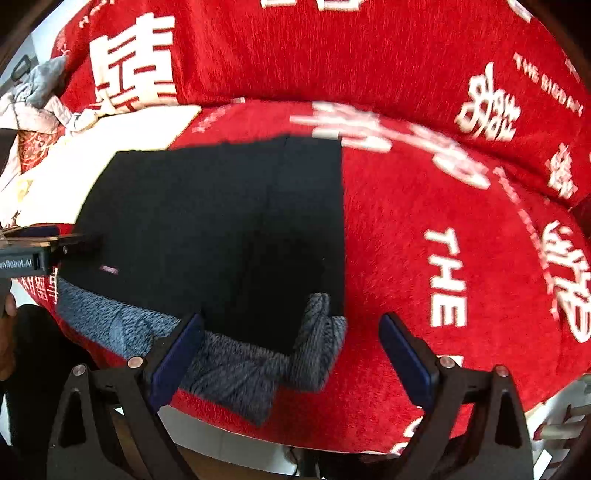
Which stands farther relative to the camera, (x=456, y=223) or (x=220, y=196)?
(x=456, y=223)

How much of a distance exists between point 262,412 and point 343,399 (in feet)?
0.277

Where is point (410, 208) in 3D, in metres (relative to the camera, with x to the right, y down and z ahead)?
(0.132, -0.048, 0.223)

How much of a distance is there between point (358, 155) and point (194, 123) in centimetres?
32.2

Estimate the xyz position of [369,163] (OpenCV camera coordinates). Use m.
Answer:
(0.102, -0.114, 0.264)

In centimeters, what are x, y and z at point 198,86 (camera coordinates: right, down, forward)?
(-20.6, -37.1, 38.0)

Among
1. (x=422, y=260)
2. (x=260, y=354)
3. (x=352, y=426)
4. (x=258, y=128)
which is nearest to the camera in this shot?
(x=260, y=354)

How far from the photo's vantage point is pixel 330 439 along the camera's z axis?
141 millimetres

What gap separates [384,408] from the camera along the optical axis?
0.143m

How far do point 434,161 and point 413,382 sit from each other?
338 millimetres

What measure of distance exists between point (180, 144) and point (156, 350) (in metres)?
0.344

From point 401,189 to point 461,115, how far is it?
0.297 meters

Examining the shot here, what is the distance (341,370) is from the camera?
6.14 inches

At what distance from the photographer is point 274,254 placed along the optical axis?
13.3cm

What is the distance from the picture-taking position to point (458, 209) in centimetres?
22.5

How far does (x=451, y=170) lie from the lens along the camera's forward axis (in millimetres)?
275

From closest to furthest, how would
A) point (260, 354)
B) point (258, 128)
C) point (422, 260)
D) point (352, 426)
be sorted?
point (260, 354)
point (352, 426)
point (422, 260)
point (258, 128)

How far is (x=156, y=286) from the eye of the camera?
0.418ft

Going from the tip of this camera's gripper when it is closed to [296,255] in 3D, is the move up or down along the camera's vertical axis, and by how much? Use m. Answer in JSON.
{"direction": "up", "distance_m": 0.034}

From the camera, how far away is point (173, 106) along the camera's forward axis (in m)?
0.428

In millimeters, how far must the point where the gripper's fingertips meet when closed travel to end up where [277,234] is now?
48

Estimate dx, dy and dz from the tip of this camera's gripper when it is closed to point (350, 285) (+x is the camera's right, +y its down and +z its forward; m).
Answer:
(0.049, -0.009, 0.052)

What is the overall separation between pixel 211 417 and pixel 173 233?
0.165 meters

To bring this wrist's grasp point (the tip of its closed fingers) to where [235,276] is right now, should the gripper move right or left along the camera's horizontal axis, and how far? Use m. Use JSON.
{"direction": "left", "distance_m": 0.032}

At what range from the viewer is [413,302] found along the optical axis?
0.562 ft

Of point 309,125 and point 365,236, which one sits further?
point 309,125
